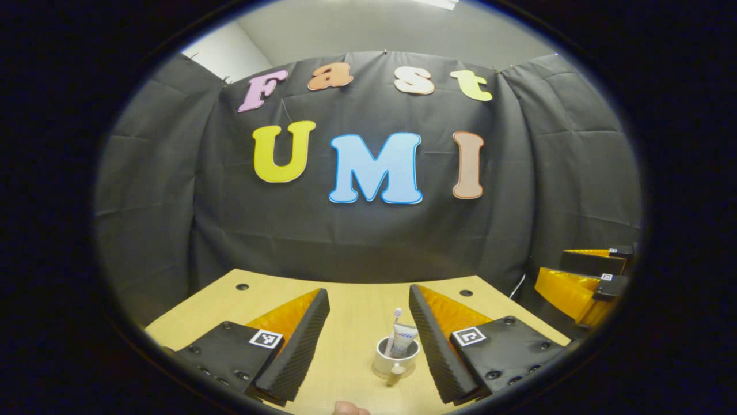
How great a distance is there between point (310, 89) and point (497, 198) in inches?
36.46

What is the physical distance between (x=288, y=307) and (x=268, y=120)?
0.823 metres

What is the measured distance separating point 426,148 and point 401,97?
0.872 feet

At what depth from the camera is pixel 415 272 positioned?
71.2 cm

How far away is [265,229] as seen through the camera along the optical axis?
68.2 centimetres

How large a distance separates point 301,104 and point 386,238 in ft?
2.335

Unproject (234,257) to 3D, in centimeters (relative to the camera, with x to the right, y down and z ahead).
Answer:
(-64.6, 24.5, 68.9)

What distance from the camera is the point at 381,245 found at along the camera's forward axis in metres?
0.699

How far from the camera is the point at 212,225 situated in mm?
665

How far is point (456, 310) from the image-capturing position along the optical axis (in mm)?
92

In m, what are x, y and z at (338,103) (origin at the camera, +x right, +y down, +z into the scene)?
(-0.121, -0.491, 0.609)

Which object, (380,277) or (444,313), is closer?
(444,313)

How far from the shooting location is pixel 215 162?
631 millimetres

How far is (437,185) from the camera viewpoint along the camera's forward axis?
2.183 ft

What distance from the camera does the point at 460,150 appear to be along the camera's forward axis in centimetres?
64.0

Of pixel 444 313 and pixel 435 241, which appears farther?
pixel 435 241

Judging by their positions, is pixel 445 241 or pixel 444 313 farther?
pixel 445 241
